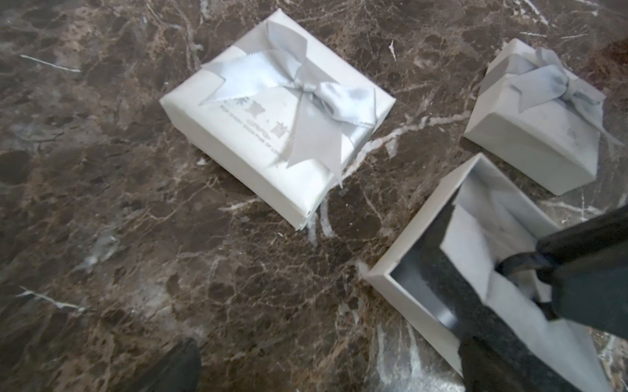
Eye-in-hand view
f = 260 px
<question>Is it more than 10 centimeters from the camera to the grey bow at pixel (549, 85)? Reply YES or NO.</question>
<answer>YES</answer>
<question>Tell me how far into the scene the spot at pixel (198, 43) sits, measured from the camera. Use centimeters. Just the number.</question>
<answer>16.6</answer>
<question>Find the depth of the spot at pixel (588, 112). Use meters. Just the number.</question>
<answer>0.160</answer>
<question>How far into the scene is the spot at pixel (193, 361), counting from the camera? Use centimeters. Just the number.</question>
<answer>9.2</answer>
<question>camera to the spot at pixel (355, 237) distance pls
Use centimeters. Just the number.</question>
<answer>13.9</answer>
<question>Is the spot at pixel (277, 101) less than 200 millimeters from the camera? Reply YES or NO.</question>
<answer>YES</answer>
